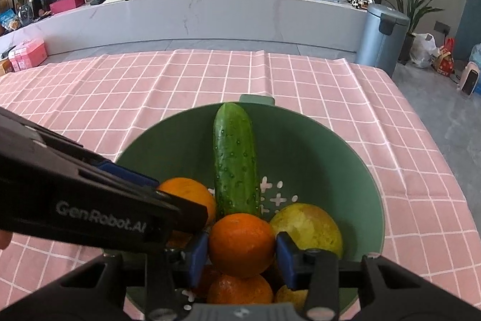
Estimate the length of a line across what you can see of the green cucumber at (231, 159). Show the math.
True span ≈ 3.3 cm
Endpoints: (214, 160), (256, 159)
Span in the image = √((256 − 214)² + (160 − 159)²) = 42 px
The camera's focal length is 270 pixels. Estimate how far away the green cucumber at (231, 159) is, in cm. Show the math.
Distance = focal length × true span ÷ span in the image = 270 × 3.3 ÷ 42 = 21.2 cm
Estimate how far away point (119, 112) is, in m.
0.36
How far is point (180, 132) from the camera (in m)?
0.23
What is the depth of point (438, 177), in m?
0.30
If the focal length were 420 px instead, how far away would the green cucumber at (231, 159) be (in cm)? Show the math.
Distance = focal length × true span ÷ span in the image = 420 × 3.3 ÷ 42 = 33.0 cm
